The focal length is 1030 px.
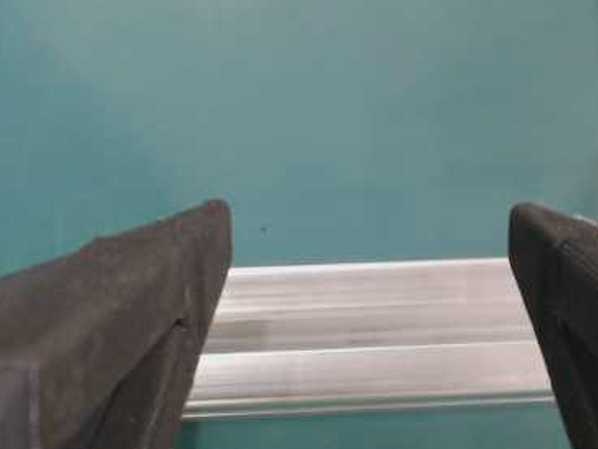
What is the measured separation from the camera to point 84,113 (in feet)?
0.881

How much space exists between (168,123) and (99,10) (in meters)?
0.038

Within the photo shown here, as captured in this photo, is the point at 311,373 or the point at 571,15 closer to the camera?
the point at 311,373

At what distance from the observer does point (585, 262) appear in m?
0.128

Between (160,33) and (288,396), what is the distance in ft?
0.356

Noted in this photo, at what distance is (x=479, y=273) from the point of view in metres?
0.226

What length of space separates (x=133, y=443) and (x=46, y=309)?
0.032 meters

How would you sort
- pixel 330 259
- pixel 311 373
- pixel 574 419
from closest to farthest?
1. pixel 574 419
2. pixel 311 373
3. pixel 330 259

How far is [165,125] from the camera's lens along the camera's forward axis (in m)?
0.267

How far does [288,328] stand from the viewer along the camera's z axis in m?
0.227

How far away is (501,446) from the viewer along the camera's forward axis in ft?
0.798

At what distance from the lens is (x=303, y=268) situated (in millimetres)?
229

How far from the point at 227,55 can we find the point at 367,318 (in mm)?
87

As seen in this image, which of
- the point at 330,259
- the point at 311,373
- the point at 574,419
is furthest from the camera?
the point at 330,259

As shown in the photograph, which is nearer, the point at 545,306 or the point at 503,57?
the point at 545,306

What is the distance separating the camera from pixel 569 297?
0.444ft

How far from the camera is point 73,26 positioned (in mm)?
276

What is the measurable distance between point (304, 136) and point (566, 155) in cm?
6.8

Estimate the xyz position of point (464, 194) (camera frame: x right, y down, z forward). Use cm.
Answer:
(4.2, -0.8, 26.1)

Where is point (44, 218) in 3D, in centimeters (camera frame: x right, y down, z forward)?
(-6.4, -0.1, 26.1)

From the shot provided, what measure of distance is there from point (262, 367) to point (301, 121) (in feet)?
0.239

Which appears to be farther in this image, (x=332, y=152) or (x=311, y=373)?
(x=332, y=152)

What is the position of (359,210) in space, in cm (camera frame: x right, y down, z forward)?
(1.5, -0.3, 26.0)
